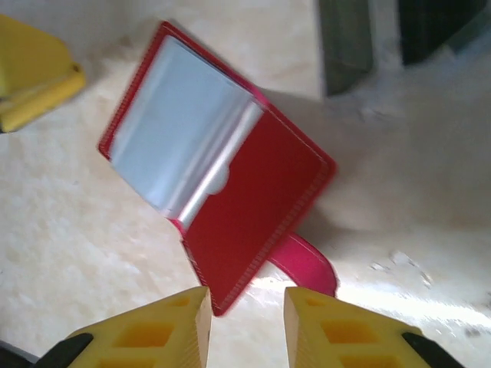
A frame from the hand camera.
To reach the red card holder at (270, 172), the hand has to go right.
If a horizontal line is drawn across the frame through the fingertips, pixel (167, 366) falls below it.
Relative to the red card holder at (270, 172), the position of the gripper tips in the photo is lower.
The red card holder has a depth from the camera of 6.0 inches.
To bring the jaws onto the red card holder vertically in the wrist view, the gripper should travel 0.5 inches up.
